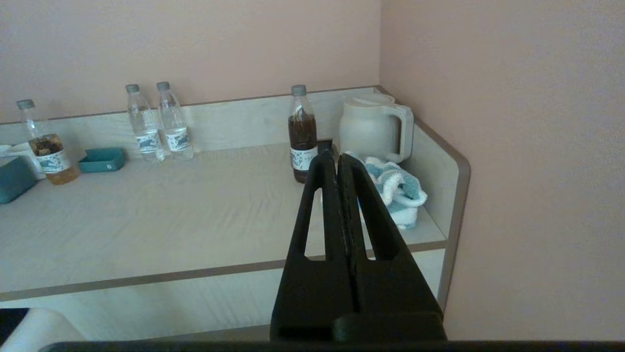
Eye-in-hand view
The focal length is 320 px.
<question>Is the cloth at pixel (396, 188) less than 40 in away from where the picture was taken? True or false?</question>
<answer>True.</answer>
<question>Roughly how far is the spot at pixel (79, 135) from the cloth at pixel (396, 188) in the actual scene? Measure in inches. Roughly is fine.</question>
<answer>Just about 37 in.</answer>
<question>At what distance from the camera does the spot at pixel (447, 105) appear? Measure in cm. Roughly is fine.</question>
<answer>The spot at pixel (447, 105) sits about 54 cm away.</answer>
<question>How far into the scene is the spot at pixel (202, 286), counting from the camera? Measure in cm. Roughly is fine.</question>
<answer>57 cm, roughly.</answer>
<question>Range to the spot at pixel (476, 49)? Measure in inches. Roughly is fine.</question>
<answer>It's 18 in away.</answer>
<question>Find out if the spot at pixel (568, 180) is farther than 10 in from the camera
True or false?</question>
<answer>True.</answer>
